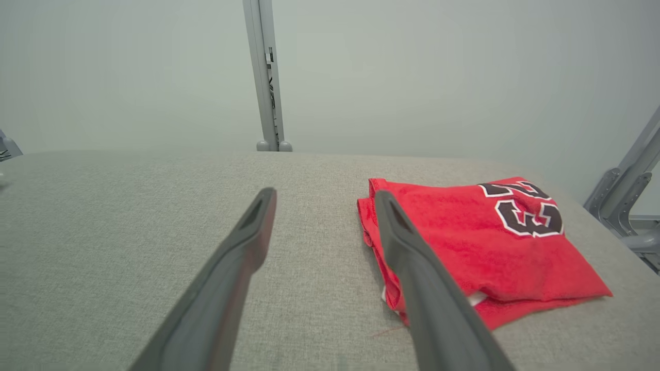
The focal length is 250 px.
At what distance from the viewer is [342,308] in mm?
210

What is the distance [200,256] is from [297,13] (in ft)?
1.87

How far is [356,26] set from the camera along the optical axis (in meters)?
0.58

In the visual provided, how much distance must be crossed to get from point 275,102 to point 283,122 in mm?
58

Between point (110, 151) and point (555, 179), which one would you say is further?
point (555, 179)

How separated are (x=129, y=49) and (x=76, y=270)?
0.66 metres

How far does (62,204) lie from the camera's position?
0.32m

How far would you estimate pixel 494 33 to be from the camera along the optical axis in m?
0.56

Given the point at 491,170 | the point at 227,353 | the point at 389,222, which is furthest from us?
the point at 491,170

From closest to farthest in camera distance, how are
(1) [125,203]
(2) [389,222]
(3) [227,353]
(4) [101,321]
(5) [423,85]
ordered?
(3) [227,353]
(2) [389,222]
(4) [101,321]
(1) [125,203]
(5) [423,85]

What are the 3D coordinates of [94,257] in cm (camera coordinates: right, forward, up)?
(-23.9, 24.8, -7.7)

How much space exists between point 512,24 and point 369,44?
1.047 feet

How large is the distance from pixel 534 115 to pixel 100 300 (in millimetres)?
907

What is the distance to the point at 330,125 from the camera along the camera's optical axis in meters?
0.73

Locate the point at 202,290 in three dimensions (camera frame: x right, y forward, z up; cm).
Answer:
(-3.1, 6.2, -2.7)

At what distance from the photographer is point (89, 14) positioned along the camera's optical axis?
60.6 cm

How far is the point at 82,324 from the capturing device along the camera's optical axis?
0.644ft

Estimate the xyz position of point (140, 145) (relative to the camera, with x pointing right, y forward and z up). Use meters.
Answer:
(-0.618, 0.819, 0.122)

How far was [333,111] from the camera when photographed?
2.302 ft

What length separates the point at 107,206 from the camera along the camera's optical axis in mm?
315

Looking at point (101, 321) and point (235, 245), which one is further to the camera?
point (101, 321)

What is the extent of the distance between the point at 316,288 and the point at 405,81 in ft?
1.90

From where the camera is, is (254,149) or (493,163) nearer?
(493,163)
